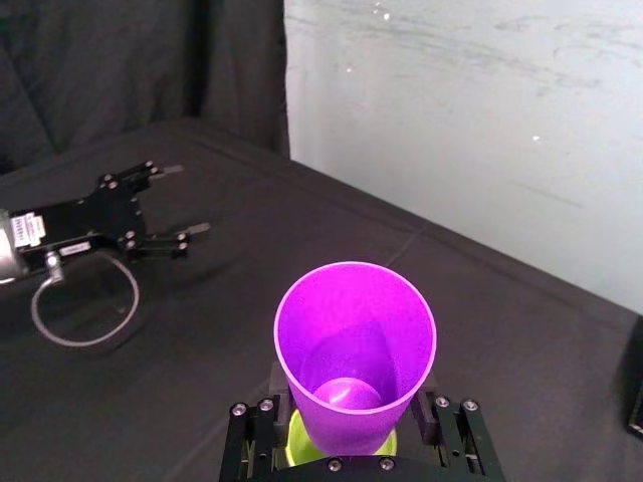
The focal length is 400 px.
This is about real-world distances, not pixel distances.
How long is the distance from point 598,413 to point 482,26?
56.0 cm

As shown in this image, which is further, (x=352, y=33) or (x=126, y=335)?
(x=352, y=33)

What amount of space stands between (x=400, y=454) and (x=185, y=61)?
79.2 centimetres

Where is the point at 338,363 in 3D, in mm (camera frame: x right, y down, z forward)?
(6, 57, 194)

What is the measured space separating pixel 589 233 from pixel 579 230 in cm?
1.5

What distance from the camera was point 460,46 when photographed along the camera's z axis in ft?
2.127

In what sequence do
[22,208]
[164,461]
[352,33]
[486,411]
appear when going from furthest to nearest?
[352,33] → [22,208] → [486,411] → [164,461]

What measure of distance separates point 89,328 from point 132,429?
5.16 inches

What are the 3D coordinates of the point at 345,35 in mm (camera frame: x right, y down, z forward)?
(40, -422, 782)

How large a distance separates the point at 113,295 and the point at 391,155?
617 mm

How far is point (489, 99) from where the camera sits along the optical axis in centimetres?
65.8

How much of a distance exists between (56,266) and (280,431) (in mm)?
270

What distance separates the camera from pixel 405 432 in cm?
32.3

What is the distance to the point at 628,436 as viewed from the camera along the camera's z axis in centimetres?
32.1

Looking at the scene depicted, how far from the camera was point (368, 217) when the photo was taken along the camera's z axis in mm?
547

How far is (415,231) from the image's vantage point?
52.3cm

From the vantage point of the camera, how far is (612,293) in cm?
68.0

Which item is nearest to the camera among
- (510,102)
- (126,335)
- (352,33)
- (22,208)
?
(126,335)

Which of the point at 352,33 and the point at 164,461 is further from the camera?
the point at 352,33

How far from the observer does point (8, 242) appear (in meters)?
0.310

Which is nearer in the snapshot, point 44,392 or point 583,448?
point 583,448

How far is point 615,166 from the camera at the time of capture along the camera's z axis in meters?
0.582

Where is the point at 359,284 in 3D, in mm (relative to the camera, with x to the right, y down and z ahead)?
(14, 16, 168)
